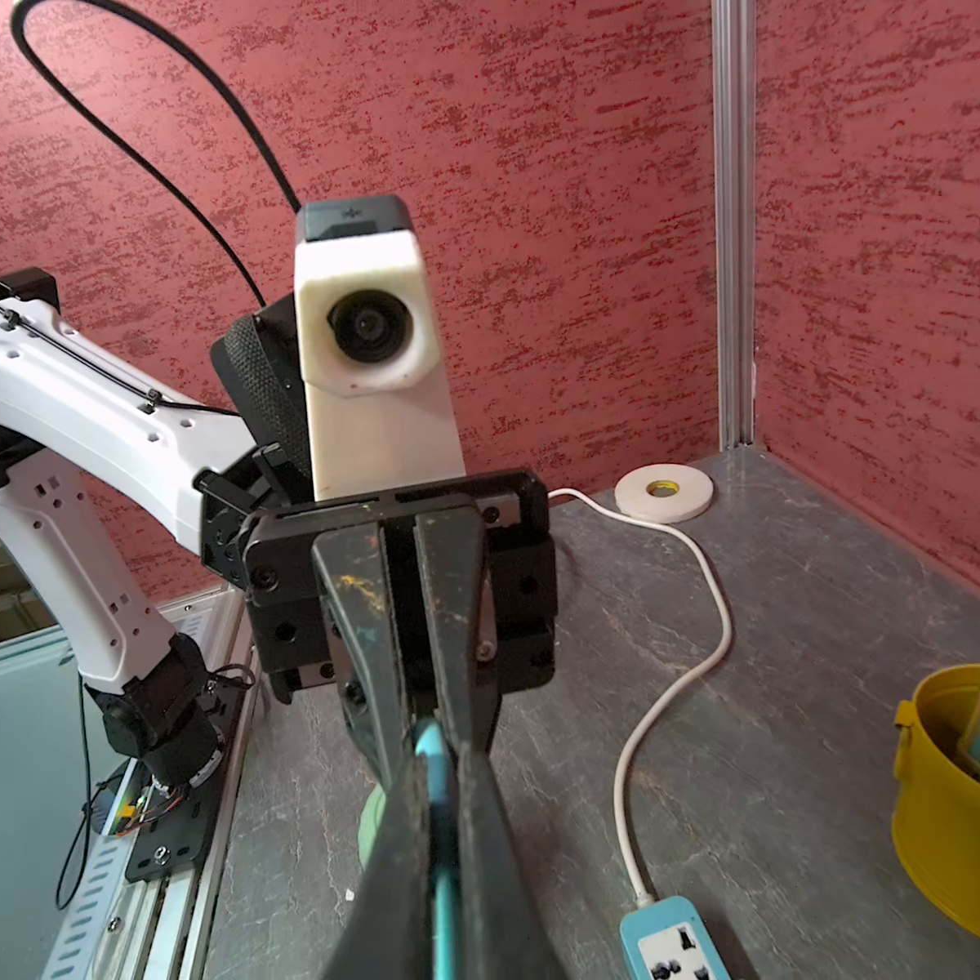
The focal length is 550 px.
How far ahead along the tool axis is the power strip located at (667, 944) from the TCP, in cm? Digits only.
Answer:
11.6
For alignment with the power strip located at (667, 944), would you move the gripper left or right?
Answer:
right
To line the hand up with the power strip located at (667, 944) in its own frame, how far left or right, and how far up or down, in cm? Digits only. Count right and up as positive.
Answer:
12.9, -28.8
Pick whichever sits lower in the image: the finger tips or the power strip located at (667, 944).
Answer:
the power strip located at (667, 944)
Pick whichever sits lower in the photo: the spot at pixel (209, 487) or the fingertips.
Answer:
the fingertips
